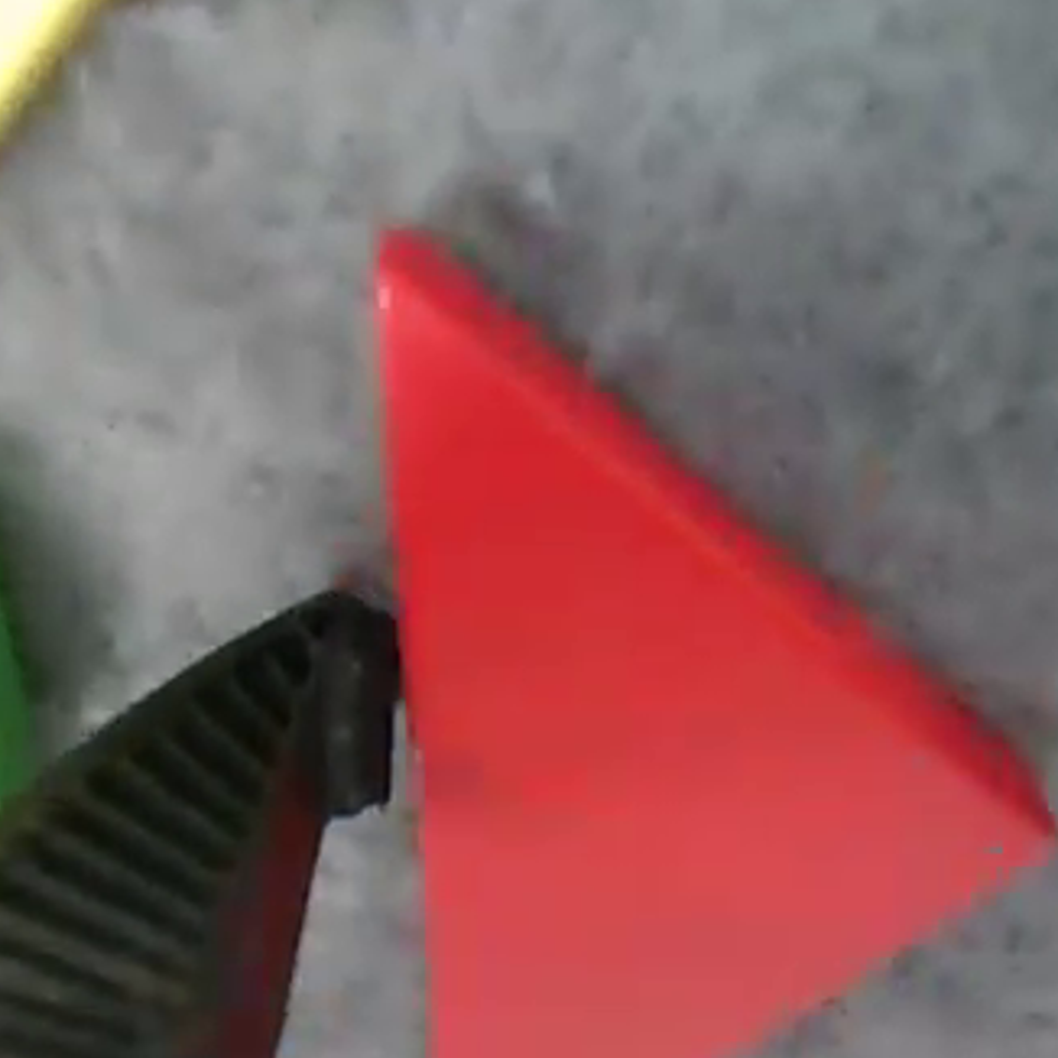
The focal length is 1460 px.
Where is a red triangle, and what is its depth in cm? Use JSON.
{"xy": [702, 799], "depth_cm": 10.6}
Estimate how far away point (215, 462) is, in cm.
10.5
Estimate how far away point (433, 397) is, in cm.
9.1
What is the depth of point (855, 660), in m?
0.101
